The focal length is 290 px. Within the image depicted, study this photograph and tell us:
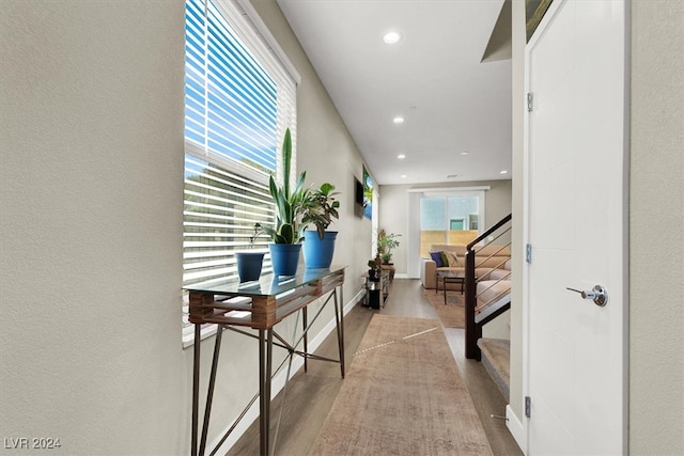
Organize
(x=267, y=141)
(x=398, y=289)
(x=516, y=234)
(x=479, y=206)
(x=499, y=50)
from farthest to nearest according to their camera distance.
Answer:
(x=479, y=206) > (x=398, y=289) > (x=499, y=50) > (x=267, y=141) > (x=516, y=234)

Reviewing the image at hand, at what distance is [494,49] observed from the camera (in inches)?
99.7

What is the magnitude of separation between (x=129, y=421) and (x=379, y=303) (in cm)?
393

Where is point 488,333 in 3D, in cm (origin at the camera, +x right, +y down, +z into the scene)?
(178, 128, 350)

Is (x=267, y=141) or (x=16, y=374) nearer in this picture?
(x=16, y=374)

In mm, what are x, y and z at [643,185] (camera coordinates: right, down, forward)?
(836, -118, 802)

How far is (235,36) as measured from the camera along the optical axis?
163 cm

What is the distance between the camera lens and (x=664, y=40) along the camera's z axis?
74cm

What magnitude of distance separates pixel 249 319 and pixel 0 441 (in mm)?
660

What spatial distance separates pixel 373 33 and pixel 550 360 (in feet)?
7.96

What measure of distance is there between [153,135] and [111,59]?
0.24 m

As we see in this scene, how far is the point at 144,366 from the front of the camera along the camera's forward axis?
3.31 ft

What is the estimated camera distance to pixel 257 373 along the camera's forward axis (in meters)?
1.76

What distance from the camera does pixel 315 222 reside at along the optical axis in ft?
5.59

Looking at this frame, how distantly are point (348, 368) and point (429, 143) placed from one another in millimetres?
3872

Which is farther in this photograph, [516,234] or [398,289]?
[398,289]

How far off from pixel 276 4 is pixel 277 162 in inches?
42.5

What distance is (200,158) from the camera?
4.43ft

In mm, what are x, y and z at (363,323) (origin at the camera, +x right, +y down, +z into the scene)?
(289, 1255, 3820)

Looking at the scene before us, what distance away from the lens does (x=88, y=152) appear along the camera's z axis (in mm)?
833

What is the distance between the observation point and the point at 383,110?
12.0ft

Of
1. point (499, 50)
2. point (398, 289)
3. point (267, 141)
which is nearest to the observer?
point (267, 141)

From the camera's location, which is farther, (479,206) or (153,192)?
(479,206)
